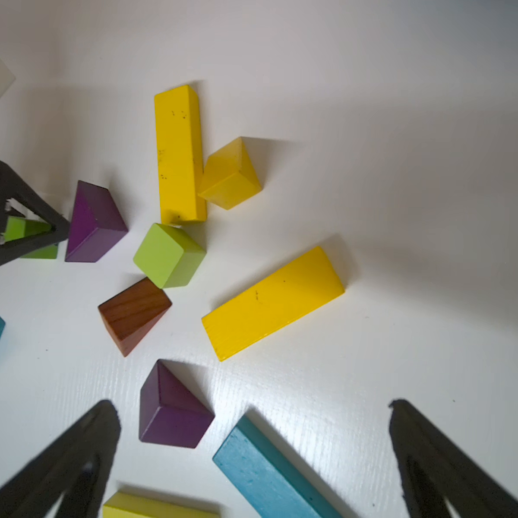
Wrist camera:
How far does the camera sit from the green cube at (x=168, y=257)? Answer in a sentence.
The camera is separated from the green cube at (x=168, y=257) by 18.5 cm.
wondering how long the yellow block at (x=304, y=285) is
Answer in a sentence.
Physically, the yellow block at (x=304, y=285) is about 8.9 cm in length.
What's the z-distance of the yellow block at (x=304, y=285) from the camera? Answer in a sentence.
The yellow block at (x=304, y=285) sits 17.3 cm from the camera.
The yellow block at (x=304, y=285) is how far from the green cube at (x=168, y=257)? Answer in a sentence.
Measured point to point, the green cube at (x=168, y=257) and the yellow block at (x=304, y=285) are 8.6 cm apart.
